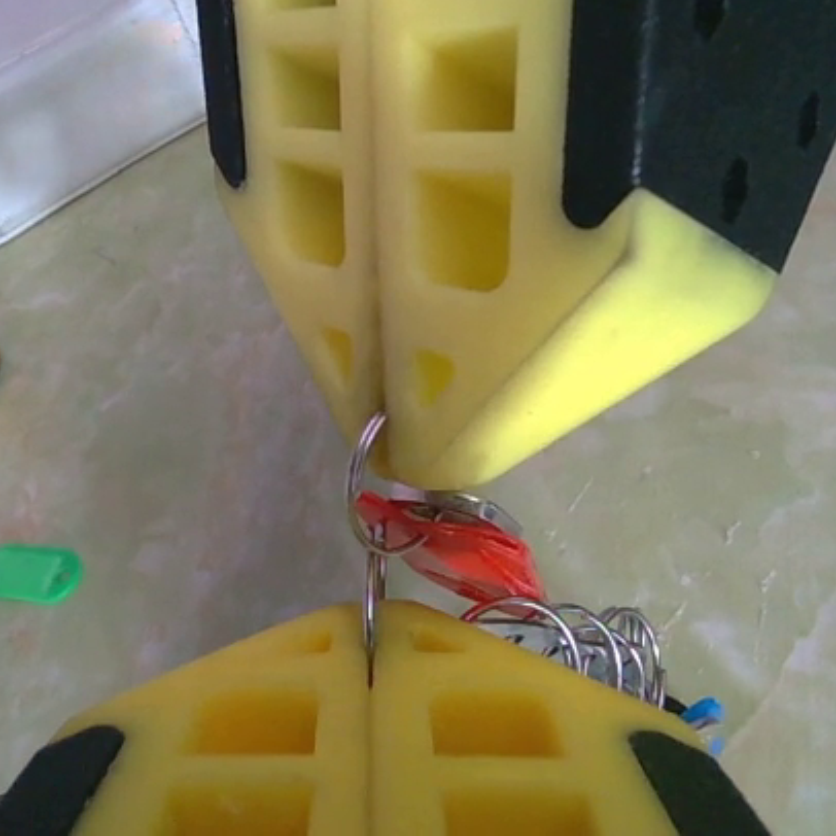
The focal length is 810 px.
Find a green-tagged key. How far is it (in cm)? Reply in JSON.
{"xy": [25, 573], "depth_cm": 31.8}
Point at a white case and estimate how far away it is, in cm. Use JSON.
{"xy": [17, 68], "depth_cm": 43.1}
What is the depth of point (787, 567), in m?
0.241
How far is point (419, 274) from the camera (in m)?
0.073
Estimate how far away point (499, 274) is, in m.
0.076
